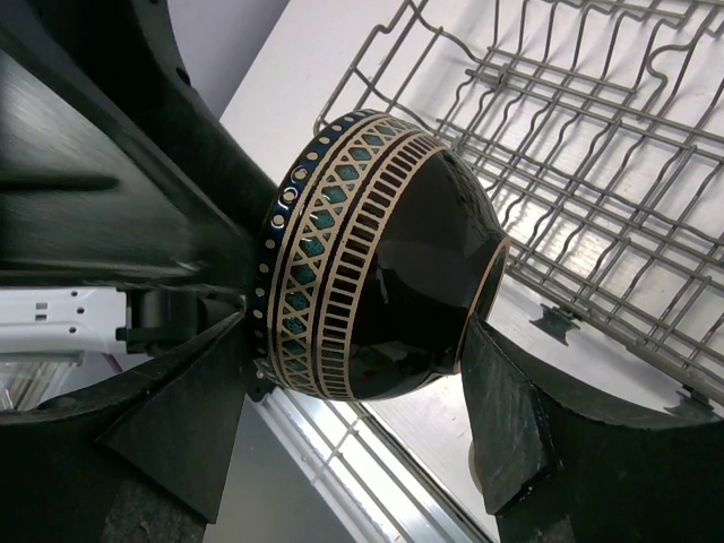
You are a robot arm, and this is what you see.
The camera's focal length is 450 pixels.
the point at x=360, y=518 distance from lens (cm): 42.5
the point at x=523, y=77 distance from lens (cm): 42.3
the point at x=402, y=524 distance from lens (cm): 40.3
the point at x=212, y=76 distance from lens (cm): 66.7
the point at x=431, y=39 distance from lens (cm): 47.9
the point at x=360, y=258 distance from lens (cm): 12.1
